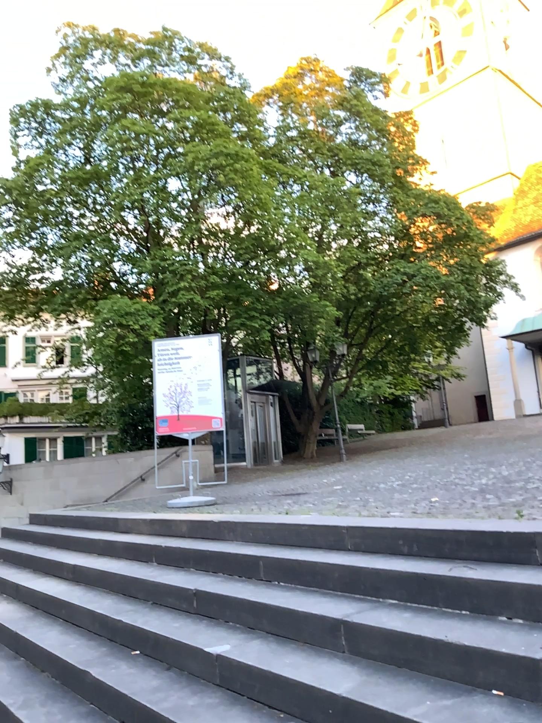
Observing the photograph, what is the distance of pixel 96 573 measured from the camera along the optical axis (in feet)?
15.3

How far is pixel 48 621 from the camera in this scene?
427cm

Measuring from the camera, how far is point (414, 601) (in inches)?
107

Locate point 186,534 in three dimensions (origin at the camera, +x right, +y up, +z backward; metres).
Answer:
(-0.67, -1.45, -4.82)

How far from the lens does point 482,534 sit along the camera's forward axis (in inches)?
110

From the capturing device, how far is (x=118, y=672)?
309 cm

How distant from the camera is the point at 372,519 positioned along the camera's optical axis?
11.4 ft

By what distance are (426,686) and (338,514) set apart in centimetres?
182

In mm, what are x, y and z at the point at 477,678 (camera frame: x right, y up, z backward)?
(728, -1137, -2105)

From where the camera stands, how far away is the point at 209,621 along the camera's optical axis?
332cm

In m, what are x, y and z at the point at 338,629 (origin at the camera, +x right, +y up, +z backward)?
(0.30, -1.21, -2.62)

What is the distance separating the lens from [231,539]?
4.29m

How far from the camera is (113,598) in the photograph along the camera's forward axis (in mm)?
4156

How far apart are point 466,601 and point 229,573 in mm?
1808
